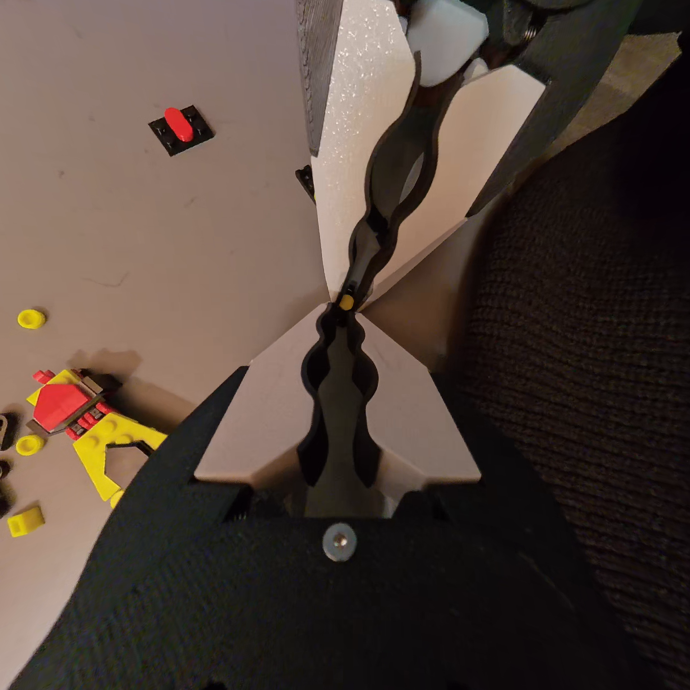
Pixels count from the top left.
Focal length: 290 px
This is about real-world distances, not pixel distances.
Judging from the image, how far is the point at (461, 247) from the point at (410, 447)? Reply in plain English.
A straight line from the point at (461, 247) to the point at (410, 447) would be 143 mm long.
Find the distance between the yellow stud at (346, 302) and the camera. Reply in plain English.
The distance between the camera and the yellow stud at (346, 302) comes out to 146 mm.
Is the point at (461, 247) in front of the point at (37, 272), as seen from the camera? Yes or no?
No.
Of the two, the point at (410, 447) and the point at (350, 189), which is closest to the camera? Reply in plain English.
Looking at the point at (410, 447) and the point at (350, 189), what sits nearer the lens is the point at (410, 447).
